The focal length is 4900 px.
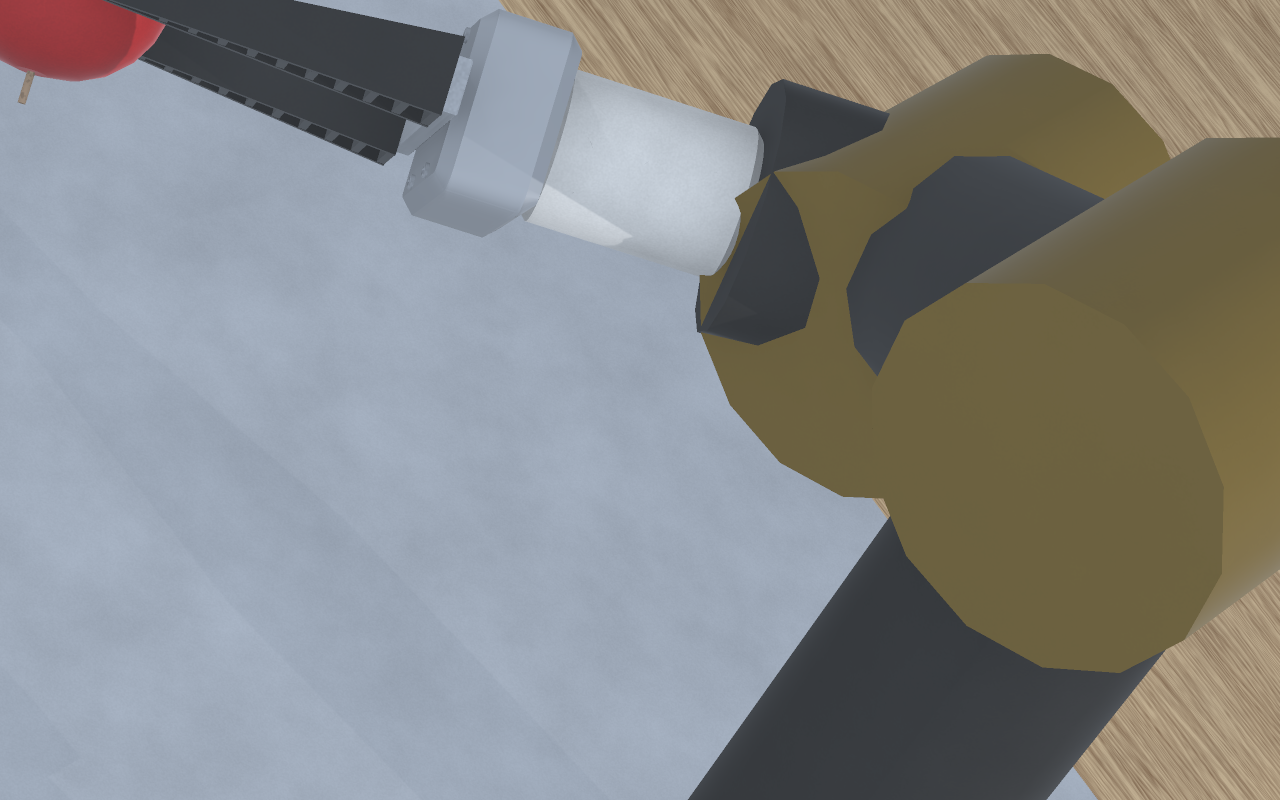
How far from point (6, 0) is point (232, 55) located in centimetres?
9.9

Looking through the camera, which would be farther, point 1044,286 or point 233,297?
point 233,297

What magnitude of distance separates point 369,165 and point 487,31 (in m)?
0.442

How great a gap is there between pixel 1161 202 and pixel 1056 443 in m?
0.077

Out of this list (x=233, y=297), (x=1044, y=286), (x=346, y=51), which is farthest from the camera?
(x=233, y=297)

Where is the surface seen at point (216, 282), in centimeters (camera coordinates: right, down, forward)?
(-16.0, -4.4, 185.0)

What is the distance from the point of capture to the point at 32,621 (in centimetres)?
171.1

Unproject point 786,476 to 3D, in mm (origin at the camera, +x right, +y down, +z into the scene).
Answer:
(58, 30, 1938)

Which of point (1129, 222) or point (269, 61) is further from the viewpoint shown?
point (269, 61)

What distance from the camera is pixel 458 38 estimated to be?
146.2cm

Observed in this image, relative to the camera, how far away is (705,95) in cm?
333.6

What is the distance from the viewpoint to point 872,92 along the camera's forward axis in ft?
11.235

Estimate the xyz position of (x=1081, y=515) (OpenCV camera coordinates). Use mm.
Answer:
(114, 30, 1263)

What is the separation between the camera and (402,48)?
4.799 ft

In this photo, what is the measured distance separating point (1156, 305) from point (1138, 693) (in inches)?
77.61

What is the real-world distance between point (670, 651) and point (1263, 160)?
1.902 feet

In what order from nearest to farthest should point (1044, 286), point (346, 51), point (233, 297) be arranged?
1. point (1044, 286)
2. point (346, 51)
3. point (233, 297)

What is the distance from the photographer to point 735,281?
151.2cm

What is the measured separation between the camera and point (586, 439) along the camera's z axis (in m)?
1.896

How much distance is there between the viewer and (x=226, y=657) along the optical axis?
174.4 centimetres

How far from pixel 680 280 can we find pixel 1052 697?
661 mm

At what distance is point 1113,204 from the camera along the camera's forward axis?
1.300 m
